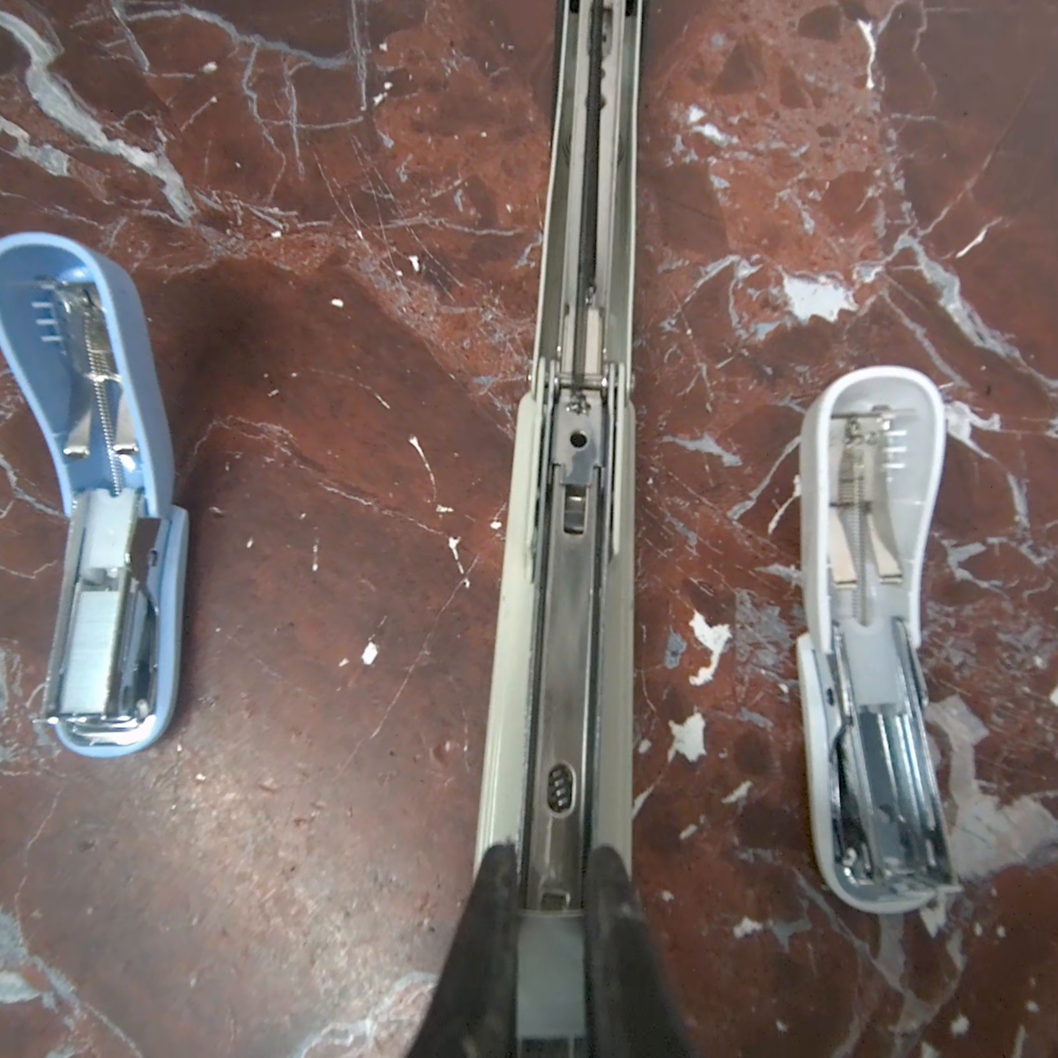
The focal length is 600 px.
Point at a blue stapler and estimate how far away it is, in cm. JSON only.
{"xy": [101, 515], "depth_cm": 14.7}
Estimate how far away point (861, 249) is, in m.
0.18
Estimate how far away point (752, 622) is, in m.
0.15
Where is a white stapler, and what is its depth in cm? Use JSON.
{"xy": [879, 641], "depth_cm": 13.8}
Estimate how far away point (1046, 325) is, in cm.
17.4
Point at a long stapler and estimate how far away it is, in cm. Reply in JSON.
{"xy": [569, 551], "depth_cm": 13.2}
